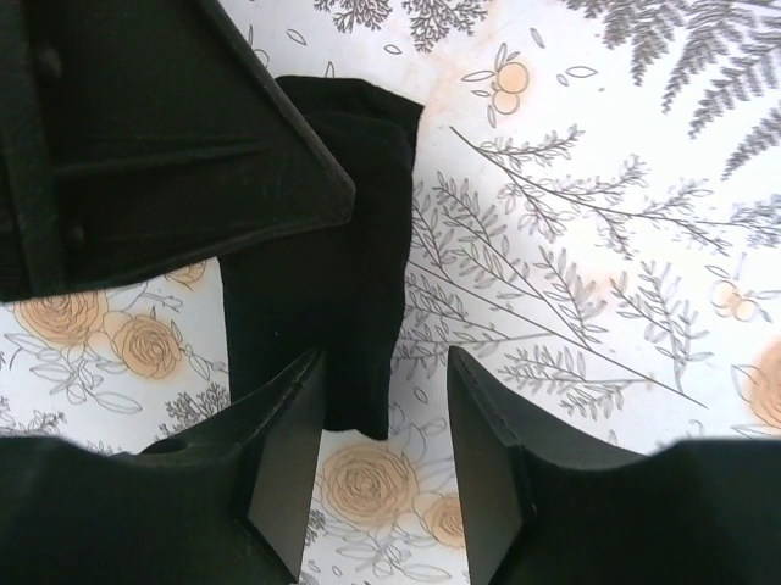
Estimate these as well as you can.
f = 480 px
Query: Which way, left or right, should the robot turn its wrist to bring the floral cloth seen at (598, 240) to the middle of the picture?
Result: right
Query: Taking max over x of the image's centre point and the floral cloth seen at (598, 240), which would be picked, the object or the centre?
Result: the object
